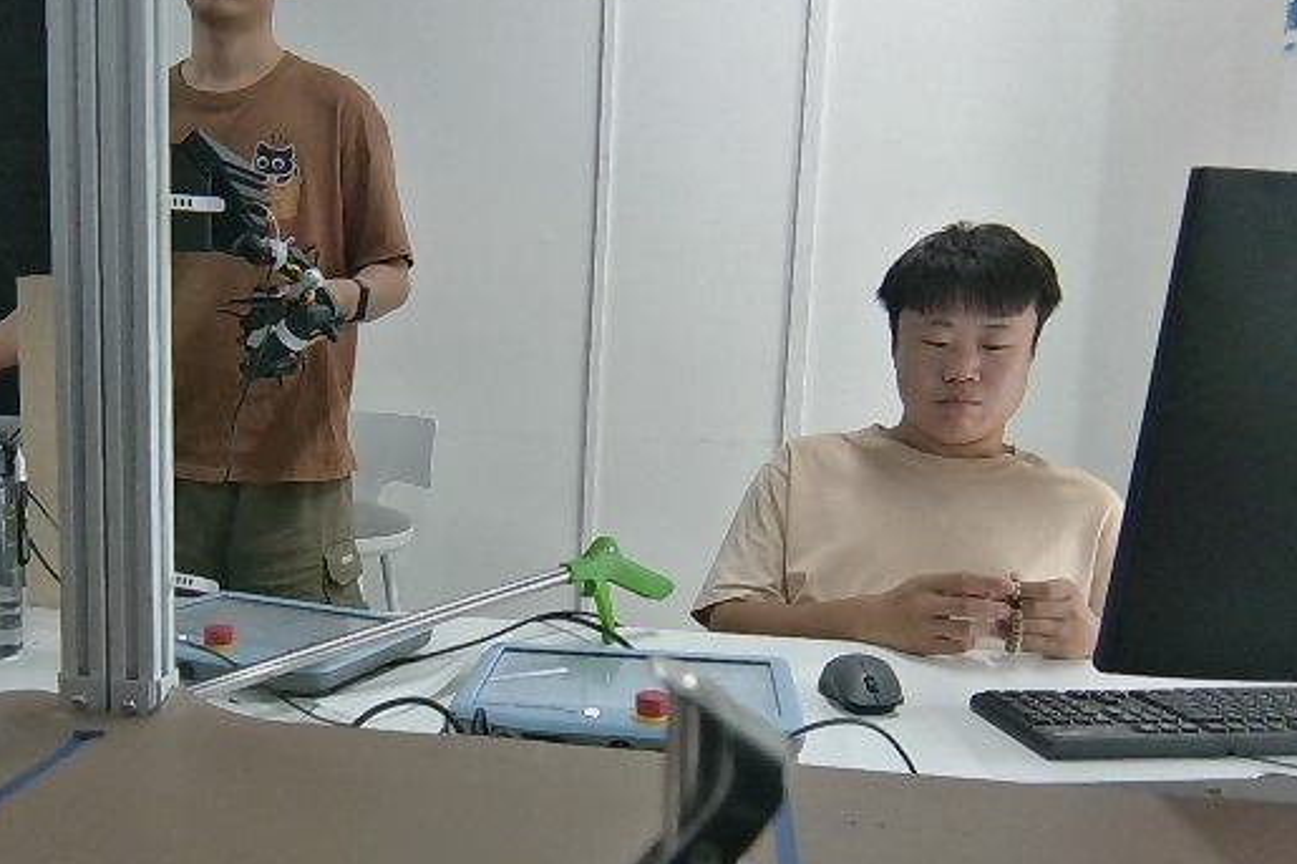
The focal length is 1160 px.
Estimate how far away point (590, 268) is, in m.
2.555
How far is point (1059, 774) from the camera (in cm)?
94.4
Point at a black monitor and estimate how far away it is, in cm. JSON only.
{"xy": [1207, 593], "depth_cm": 73.5}
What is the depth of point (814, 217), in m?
2.465
